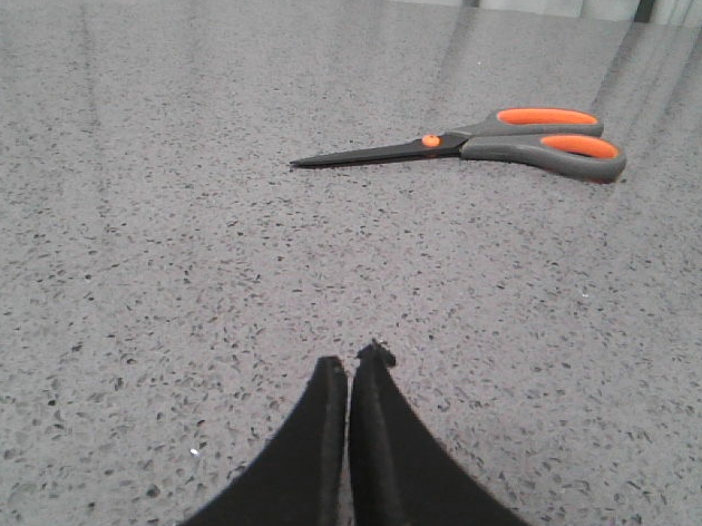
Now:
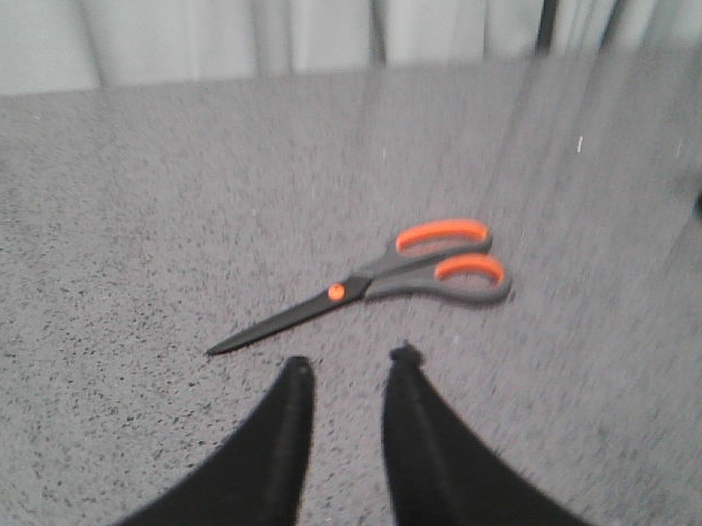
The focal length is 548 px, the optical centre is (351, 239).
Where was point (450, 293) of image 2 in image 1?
[556, 161]
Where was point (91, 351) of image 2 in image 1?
[171, 143]
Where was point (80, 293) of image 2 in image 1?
[163, 104]
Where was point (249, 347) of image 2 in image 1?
[333, 168]
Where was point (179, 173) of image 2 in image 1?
[269, 45]
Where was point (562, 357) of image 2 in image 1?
[684, 230]
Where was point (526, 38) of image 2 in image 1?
[626, 10]
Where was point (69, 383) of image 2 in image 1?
[144, 160]
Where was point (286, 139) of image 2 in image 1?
[378, 40]
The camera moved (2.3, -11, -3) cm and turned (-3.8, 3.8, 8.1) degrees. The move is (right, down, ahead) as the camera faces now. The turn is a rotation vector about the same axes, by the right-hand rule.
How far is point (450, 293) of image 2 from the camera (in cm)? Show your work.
Same point in image 1: (556, 161)
Lens distortion: small
Corrected for the turn = (556, 161) rotated by (3.8, -3.8, -8.1) degrees = (503, 100)
Disparity in y = 100 - 293 = -193 px
Pixels from centre = 100 - 239 = -139 px
Depth = (focal length × move down - pixels from centre × move ahead) / disparity = (548 × (-11) - (-139) × (-3)) / (-193) = (-6028 - 417) / (-193) = -6445 / (-193) = 33.4 cm
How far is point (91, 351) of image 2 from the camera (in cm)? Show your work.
Same point in image 1: (171, 143)
Lens distortion: small
Corrected for the turn = (171, 143) rotated by (3.8, -3.8, -8.1) degrees = (112, 132)
Disparity in y = 132 - 351 = -219 px
Pixels from centre = 132 - 239 = -107 px
Depth = (focal length × move down - pixels from centre × move ahead) / disparity = (548 × (-11) - (-107) × (-3)) / (-219) = (-6028 - 321) / (-219) = -6349 / (-219) = 29.0 cm
